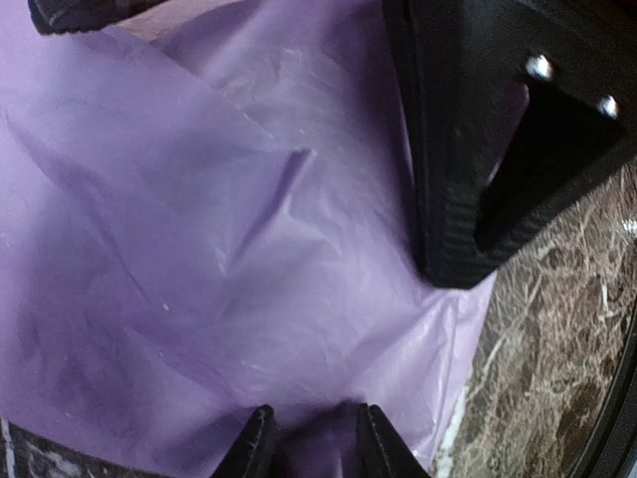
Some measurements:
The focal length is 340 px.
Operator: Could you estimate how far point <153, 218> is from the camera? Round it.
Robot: about 9 cm
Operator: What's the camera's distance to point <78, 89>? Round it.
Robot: about 9 cm
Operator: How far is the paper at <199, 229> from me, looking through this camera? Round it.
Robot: about 9 cm
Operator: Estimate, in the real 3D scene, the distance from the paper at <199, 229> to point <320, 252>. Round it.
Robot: about 4 cm
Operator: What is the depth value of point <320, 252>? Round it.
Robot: about 9 cm
